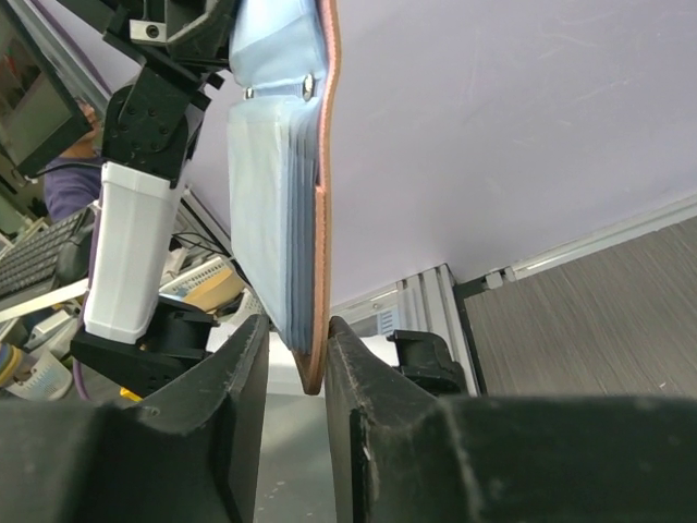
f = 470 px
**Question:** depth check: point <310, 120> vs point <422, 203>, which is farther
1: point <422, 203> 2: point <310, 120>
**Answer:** 1: point <422, 203>

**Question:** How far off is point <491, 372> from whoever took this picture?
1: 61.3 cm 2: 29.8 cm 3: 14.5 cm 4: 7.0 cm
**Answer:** 1: 61.3 cm

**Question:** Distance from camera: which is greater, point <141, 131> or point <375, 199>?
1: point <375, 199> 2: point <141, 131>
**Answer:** 1: point <375, 199>

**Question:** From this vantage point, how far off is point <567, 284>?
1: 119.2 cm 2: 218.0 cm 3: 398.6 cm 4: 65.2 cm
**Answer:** 4: 65.2 cm

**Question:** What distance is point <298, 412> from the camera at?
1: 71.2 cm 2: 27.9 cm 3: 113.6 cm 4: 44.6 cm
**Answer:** 1: 71.2 cm

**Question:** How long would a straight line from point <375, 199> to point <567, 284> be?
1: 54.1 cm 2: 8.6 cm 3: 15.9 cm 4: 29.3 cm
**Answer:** 4: 29.3 cm

